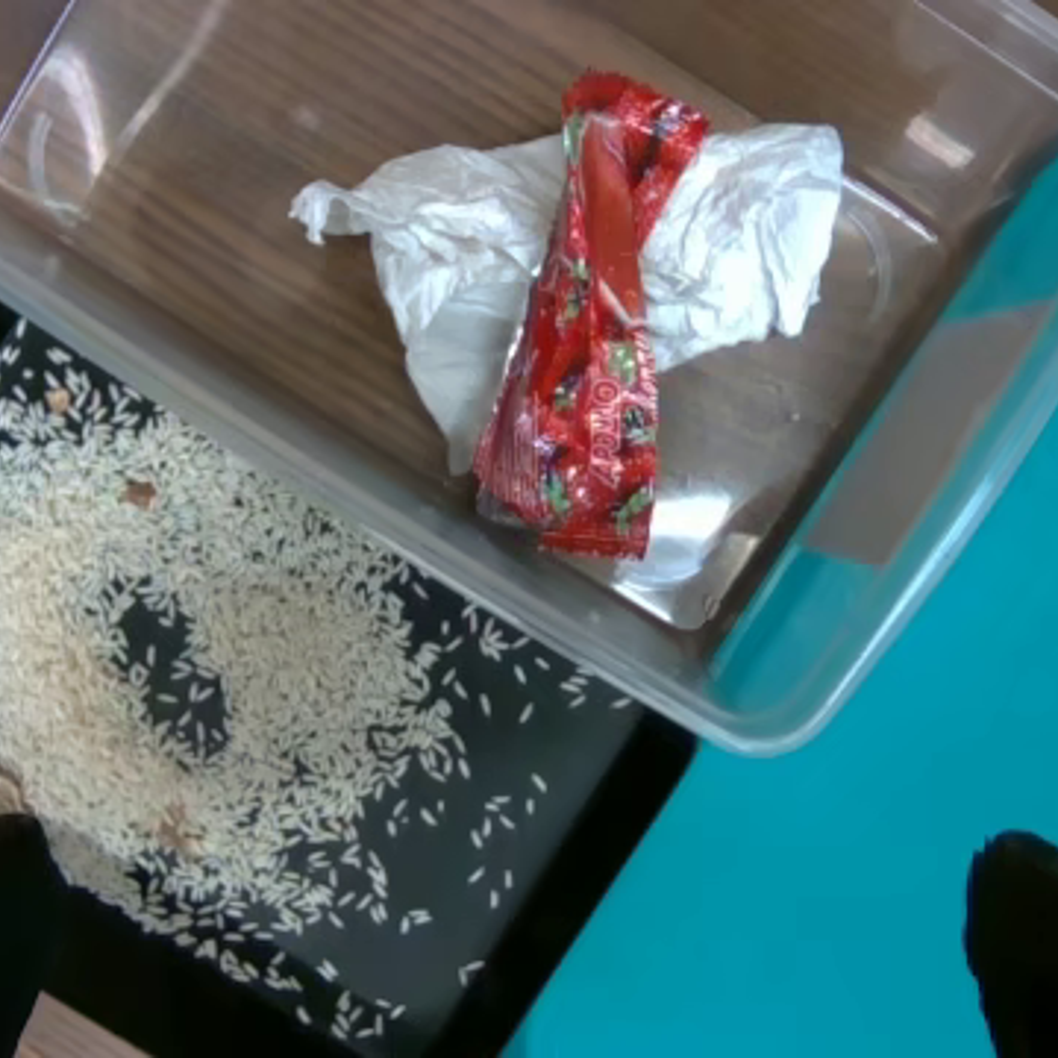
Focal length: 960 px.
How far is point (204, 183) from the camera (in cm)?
31.5
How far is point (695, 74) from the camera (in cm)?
31.2
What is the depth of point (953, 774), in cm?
32.3
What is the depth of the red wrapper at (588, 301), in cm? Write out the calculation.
Physical span ~ 13.2 cm
Opposite edges: (554, 546), (621, 78)
Apparent span = sqrt((621 - 554)**2 + (546 - 78)**2) = 473 px
Depth = focal length * physical span / apparent span = 960 * 13.2 / 473 = 26.8 cm
